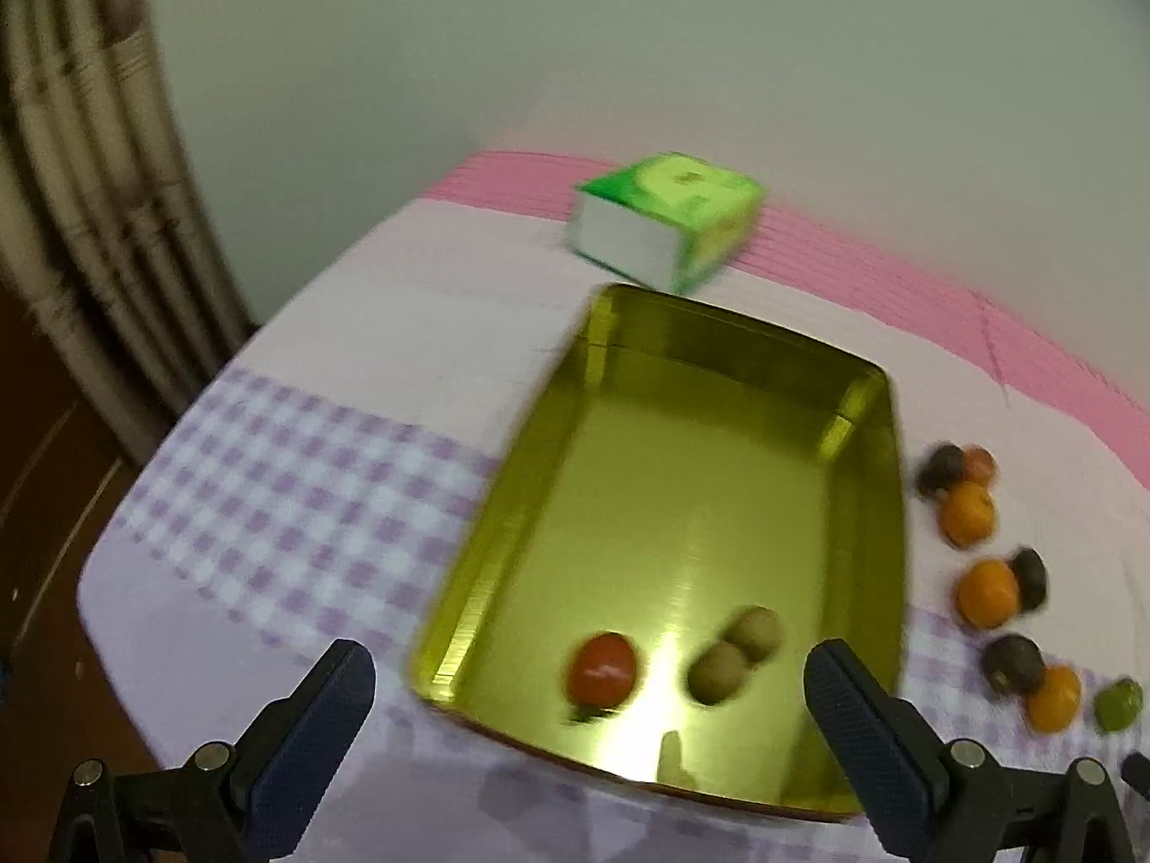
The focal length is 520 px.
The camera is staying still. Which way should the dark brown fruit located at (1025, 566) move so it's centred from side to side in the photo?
left
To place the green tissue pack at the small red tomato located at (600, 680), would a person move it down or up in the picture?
down
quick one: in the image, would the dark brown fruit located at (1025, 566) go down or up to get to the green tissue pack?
up
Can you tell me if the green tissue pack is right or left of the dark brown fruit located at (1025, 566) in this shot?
left
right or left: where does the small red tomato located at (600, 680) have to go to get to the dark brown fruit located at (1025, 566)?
right
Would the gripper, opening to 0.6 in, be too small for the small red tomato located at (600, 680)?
Yes.
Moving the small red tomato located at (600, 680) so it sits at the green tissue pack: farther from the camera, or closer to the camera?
farther
